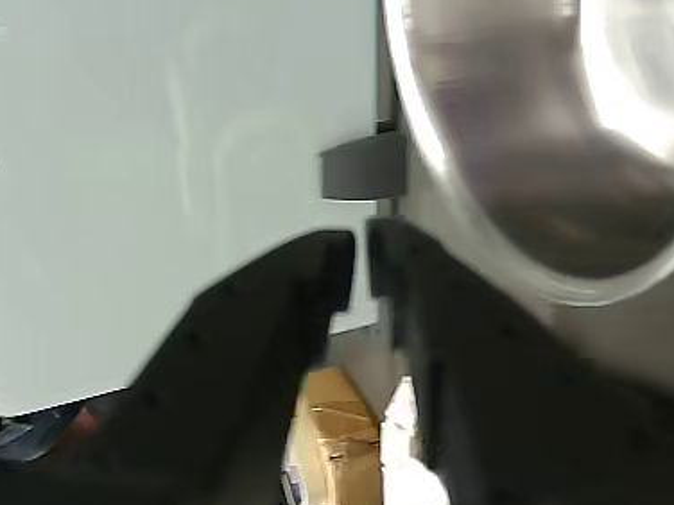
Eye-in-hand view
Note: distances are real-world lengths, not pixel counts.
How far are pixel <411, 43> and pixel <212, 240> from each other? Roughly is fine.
It comes to 12 inches.
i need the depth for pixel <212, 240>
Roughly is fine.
Estimated at 24 inches.
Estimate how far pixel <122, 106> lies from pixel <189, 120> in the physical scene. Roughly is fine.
roughly 2 inches
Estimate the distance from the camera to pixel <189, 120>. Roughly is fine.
Roughly 22 inches.
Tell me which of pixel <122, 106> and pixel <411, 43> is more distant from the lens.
Farther: pixel <122, 106>
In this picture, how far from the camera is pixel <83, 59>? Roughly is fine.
It's roughly 20 inches from the lens.
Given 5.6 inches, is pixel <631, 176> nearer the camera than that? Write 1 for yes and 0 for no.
0
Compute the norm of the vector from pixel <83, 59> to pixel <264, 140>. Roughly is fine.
Close to 6 inches.
